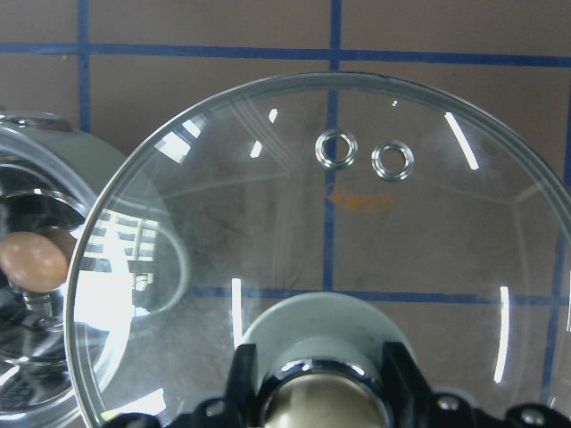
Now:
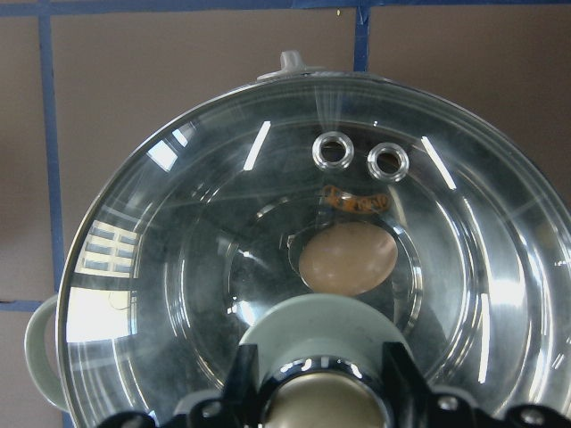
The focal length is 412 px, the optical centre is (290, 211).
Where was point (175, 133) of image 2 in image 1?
moved
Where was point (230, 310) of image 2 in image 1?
out of view
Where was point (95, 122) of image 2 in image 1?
out of view
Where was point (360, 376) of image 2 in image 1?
moved
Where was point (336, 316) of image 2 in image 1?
moved
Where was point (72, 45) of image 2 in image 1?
out of view
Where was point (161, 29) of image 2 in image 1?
out of view
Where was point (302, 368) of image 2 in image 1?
moved
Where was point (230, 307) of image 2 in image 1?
out of view
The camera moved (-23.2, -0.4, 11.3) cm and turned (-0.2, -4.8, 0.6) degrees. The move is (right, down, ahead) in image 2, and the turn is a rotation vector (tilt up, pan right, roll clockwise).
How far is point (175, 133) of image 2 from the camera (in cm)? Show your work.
Same point in image 1: it moved, so can't triangulate
Depth ~ 18.4 cm
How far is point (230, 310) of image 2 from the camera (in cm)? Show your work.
Same point in image 1: out of view, so can't triangulate
Depth ~ 26.9 cm
